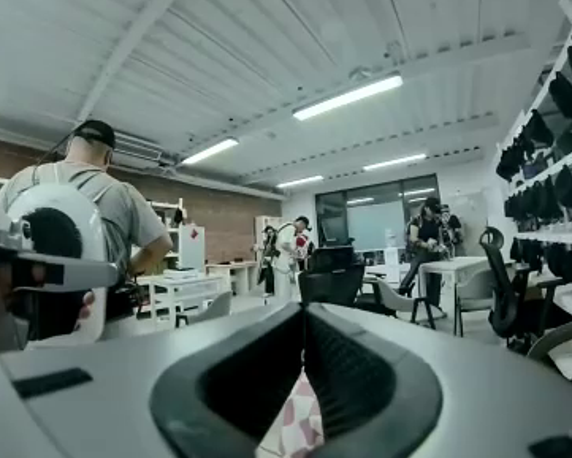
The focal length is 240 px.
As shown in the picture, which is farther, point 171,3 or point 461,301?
point 461,301

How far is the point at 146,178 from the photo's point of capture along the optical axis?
415.0 centimetres

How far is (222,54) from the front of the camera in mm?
1842

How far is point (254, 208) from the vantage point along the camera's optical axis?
18.819 feet

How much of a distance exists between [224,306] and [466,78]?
3548 mm

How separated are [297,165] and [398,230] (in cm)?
258.4

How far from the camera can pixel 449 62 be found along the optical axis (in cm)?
162.5

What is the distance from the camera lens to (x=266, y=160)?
189.63 inches

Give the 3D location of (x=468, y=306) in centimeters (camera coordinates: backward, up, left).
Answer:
(-181.4, -77.1, -162.3)

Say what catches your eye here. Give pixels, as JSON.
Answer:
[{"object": "checked cloth", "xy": [287, 423]}]

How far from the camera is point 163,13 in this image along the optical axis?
1306mm

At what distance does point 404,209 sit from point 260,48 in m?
4.19

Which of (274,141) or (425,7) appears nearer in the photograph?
(425,7)

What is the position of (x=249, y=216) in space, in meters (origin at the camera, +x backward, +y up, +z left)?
(-5.692, 0.294, 0.876)

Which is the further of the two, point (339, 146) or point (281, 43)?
point (339, 146)

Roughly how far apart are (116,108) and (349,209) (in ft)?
15.53

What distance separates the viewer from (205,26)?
4.883ft

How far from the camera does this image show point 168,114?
2859mm
